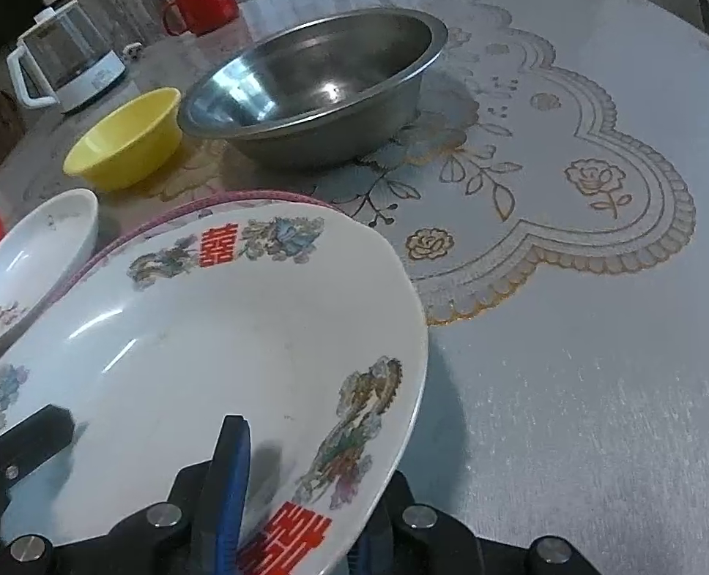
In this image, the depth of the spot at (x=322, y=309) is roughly 0.146 m.
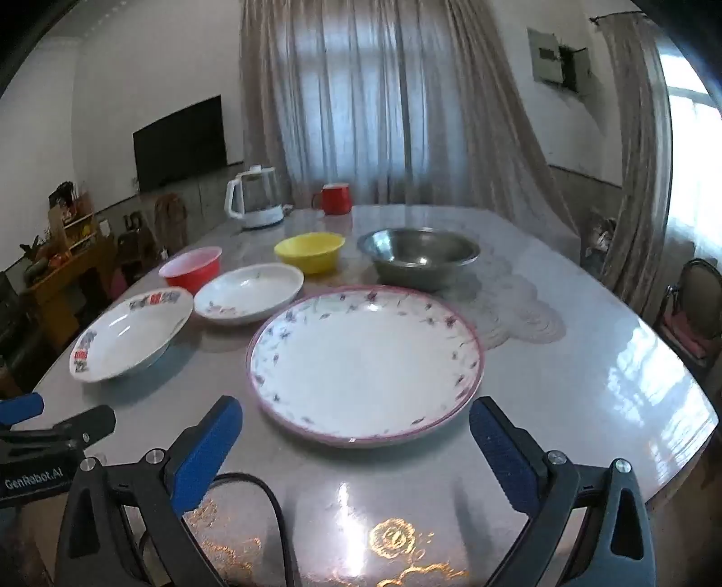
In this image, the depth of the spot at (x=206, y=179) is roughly 1.829 m.
